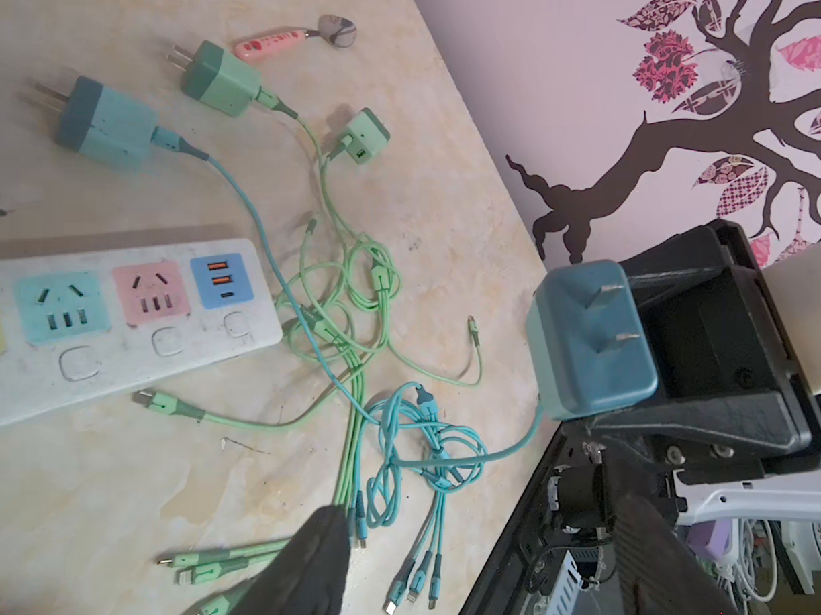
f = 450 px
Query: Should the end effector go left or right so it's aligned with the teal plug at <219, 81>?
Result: Left
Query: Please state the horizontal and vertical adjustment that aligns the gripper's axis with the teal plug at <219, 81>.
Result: Left by 20.5 centimeters and up by 5.5 centimeters
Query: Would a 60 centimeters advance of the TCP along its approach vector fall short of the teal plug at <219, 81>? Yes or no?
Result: No
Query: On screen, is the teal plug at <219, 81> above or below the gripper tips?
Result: Above
